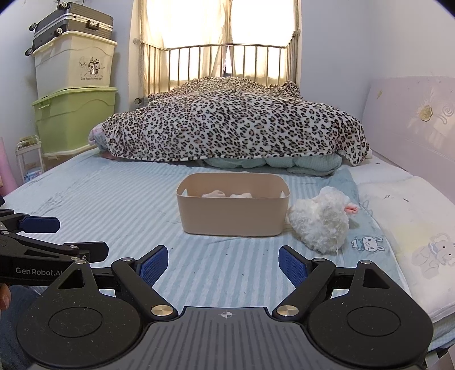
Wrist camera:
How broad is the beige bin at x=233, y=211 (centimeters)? It's about 27.8cm across.
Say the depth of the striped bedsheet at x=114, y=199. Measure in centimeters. Depth: 71.3cm.
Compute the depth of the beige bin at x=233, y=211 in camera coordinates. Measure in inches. Maybe 20.4in.
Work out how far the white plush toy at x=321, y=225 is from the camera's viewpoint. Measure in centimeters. 47.5cm from the camera.
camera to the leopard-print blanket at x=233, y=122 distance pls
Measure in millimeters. Close to 943mm.
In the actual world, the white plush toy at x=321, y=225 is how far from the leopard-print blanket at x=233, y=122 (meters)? The distance is about 0.657m.
